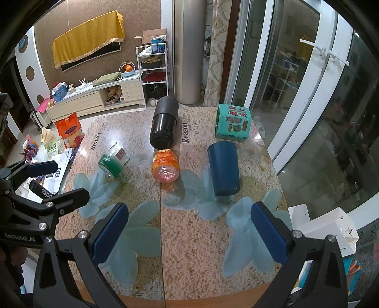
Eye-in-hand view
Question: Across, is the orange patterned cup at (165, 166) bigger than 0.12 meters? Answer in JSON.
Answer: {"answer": false}

